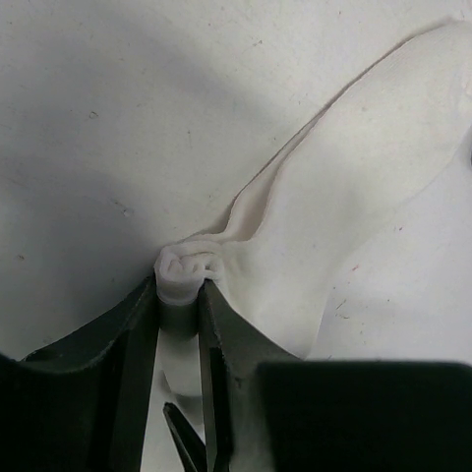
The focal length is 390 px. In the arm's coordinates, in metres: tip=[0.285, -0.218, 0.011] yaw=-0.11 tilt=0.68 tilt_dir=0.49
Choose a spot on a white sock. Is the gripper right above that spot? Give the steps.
White sock: at (394, 128)
Where the gripper would land: (176, 284)
Offset right in the picture: about 0.115 m
Offset up in the picture: about 0.047 m
Picture right, in the arm's axes = (cos(yaw), sin(yaw)) = (cos(-0.11), sin(-0.11)) = (0.994, -0.110)
Picture up, in the arm's axes = (-sin(yaw), cos(yaw)) = (0.110, 0.994)
Move = offset right * picture right + offset up * picture up = 0.115 * (0.994, -0.110) + 0.047 * (0.110, 0.994) = (0.119, 0.034) m
Target = tip + move = (0.285, -0.218) + (0.119, 0.034) = (0.404, -0.184) m
Distance to move = sqrt(0.119^2 + 0.034^2) = 0.124 m
Lined up (within 0.02 m)? 0.124 >= 0.02, so no
